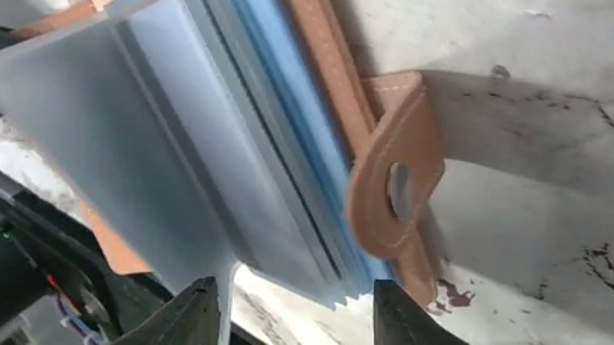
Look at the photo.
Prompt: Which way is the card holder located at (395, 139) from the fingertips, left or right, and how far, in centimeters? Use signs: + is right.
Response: 2.0

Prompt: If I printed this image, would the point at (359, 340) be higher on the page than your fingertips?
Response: no

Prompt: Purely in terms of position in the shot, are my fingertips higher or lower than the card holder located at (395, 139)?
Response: lower

